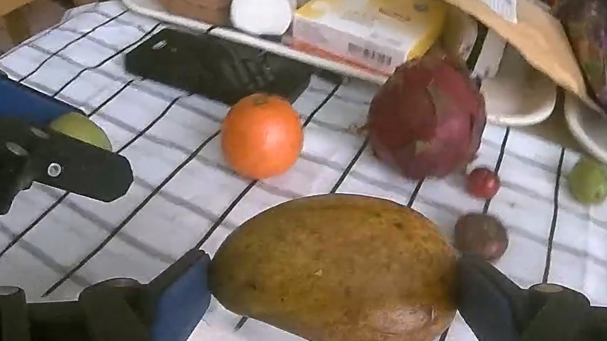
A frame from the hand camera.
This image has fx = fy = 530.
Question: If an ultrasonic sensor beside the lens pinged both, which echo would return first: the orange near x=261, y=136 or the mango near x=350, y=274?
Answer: the mango

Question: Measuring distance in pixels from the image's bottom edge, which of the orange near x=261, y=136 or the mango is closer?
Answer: the mango

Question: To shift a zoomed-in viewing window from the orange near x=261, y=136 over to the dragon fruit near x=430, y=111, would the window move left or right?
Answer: right

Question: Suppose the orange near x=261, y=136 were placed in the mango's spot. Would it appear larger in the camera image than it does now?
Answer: yes

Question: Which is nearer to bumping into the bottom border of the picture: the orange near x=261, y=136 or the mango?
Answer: the mango

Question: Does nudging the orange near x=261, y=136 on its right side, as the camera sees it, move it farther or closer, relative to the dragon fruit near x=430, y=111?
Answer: farther

